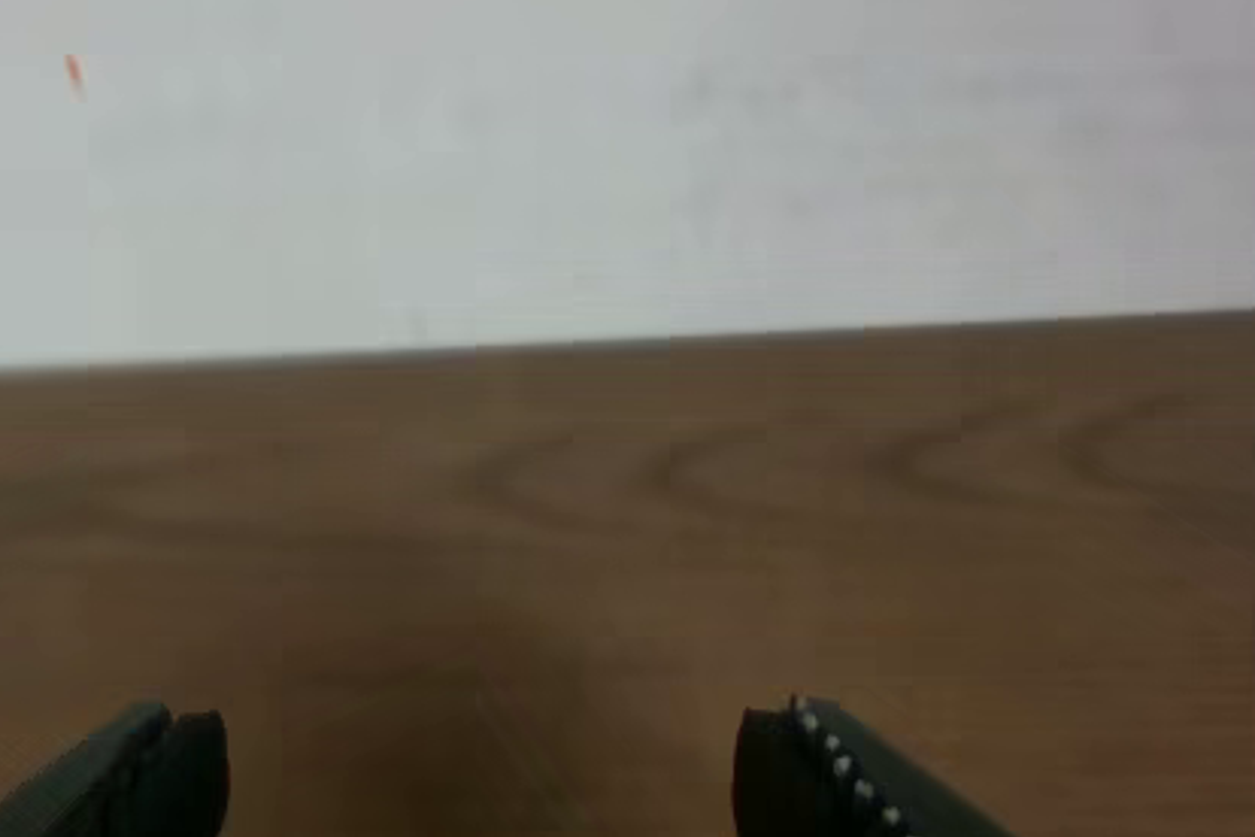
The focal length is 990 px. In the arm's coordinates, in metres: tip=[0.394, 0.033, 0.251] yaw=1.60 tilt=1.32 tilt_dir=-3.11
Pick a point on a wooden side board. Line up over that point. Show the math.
Wooden side board: at (1065, 538)
Where the gripper would land: below the image
Offset right in the image ≈ 0.261 m
Offset up in the image ≈ 0.249 m
Image right, in the arm's axes = (cos(yaw), sin(yaw)) = (cos(1.60), sin(1.60)) = (-0.029, 1.000)
Image up, in the arm's axes = (-sin(yaw), cos(yaw)) = (-1.000, -0.029)
Move = offset right × image right + offset up × image up = 0.261 × (-0.029, 1.000) + 0.249 × (-1.000, -0.029) = (-0.257, 0.254) m
Target = tip + move = (0.394, 0.033) + (-0.257, 0.254) = (0.137, 0.287) m
Distance to move = √((-0.257)² + 0.254²) = 0.361 m
Lined up before the move (within 0.02 m)? 0.361 ≥ 0.02, so no
